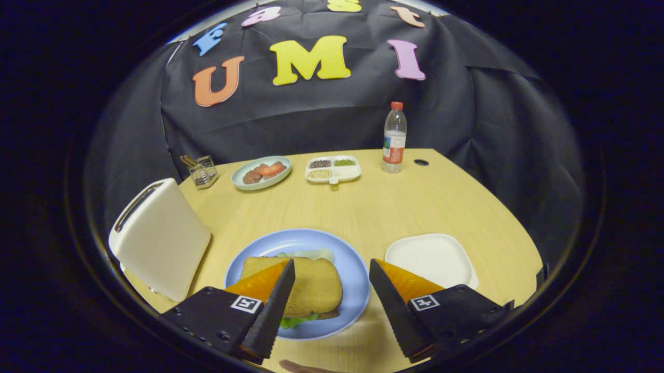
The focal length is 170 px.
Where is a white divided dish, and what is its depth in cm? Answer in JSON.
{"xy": [333, 169], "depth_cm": 48.6}
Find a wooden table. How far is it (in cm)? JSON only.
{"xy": [363, 207], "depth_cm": 35.5}
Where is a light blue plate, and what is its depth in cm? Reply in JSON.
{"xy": [353, 270], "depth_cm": 20.3}
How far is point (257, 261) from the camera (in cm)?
16.1
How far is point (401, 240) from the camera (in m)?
0.250
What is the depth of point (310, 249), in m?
0.246
